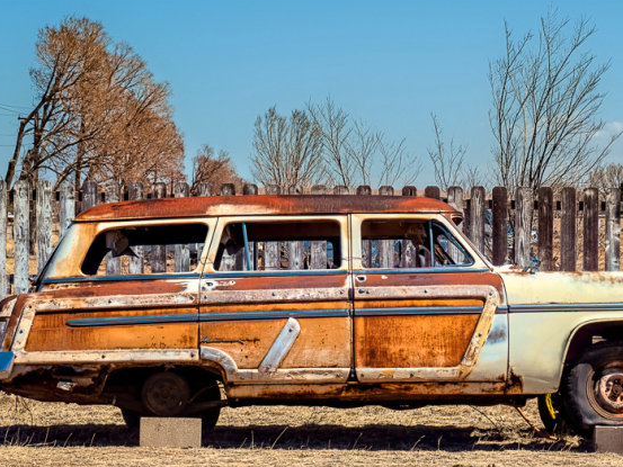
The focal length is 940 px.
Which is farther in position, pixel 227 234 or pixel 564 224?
pixel 564 224

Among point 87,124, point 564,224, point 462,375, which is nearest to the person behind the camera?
point 462,375

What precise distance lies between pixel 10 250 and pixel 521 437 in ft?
68.1

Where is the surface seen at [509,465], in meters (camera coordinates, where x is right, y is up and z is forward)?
(1.31, -1.53, 6.17)

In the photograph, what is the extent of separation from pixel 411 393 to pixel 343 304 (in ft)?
2.58

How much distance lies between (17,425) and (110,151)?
30320 mm

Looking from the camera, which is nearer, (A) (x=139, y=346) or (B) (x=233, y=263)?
(A) (x=139, y=346)

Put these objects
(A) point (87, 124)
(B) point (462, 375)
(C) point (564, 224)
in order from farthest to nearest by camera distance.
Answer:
(A) point (87, 124) > (C) point (564, 224) > (B) point (462, 375)

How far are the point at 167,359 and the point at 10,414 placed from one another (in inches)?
102

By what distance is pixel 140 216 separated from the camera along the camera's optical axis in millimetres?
6801

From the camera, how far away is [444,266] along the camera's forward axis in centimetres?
666

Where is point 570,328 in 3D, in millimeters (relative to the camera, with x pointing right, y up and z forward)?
(1810, -662, 6501)

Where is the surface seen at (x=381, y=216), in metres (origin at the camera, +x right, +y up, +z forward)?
(0.50, 0.12, 6.70)

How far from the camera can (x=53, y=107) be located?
118 ft

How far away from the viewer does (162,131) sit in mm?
41820

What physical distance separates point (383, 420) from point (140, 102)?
33962 millimetres

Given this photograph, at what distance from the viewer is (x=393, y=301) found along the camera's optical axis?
6505mm

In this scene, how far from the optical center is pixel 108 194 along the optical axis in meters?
9.88

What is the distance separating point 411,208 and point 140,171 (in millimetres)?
34589

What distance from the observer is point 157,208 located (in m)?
6.82

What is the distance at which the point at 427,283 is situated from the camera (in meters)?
6.54

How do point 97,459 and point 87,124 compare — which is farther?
point 87,124

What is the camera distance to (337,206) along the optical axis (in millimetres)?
6753
